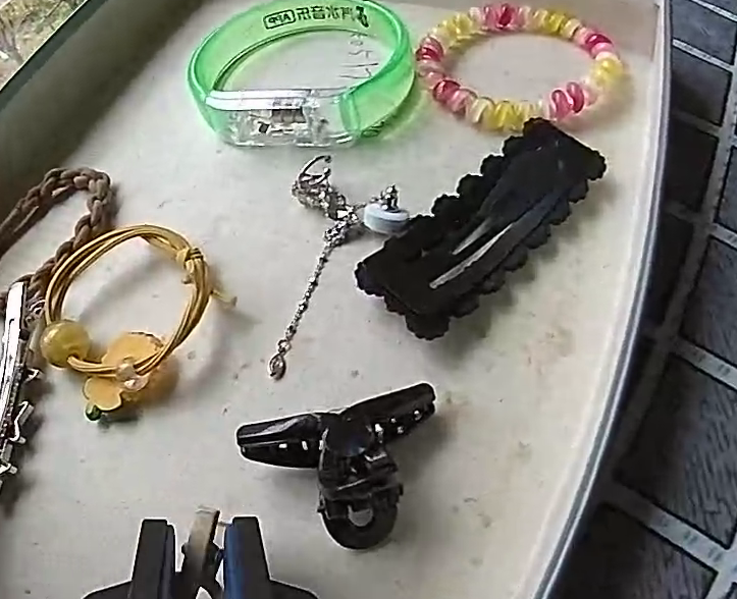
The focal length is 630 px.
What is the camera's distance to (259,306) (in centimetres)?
16.1

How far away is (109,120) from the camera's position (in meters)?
0.216

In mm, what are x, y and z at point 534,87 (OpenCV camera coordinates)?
(57, -69, 194)

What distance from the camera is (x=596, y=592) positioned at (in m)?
0.120

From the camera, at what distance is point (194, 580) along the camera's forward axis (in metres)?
0.109

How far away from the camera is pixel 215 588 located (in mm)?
112

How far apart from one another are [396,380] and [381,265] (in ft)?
0.090

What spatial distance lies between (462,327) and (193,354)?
6.8cm

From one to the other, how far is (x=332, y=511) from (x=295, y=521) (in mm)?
14

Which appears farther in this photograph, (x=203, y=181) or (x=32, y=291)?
(x=203, y=181)

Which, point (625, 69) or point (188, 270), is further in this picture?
point (625, 69)

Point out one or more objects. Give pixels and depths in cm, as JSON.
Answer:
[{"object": "tray", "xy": [464, 400], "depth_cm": 14.2}]

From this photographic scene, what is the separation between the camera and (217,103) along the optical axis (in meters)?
0.185

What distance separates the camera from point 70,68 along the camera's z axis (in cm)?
21.1

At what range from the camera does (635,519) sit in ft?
0.416

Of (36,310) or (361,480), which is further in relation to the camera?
(36,310)

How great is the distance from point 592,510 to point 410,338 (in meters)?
0.059

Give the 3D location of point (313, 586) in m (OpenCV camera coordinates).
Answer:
(-0.010, 0.060, 0.123)
